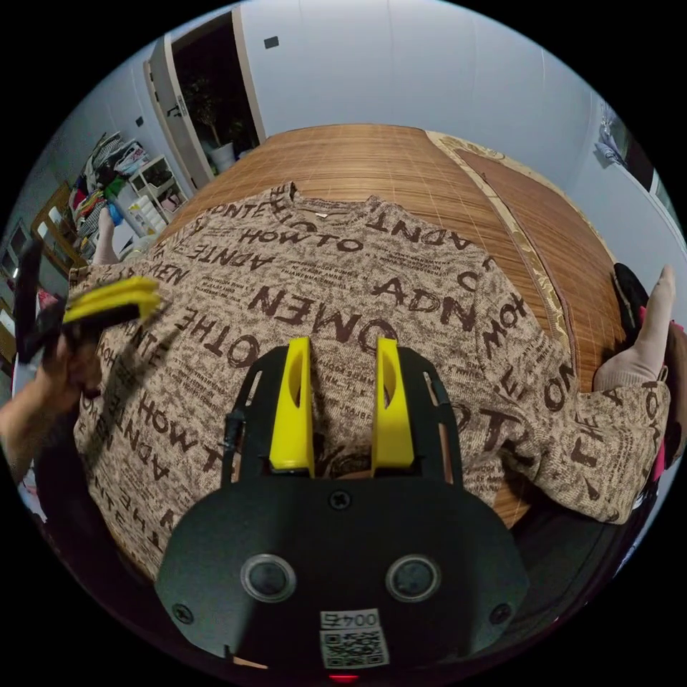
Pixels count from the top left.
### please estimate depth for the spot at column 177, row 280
23.3 centimetres.

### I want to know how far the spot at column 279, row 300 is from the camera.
20.7 centimetres.

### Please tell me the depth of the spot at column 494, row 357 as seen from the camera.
16.0 centimetres.

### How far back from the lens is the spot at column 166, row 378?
18.2 centimetres.

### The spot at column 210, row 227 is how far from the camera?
28.6 centimetres.

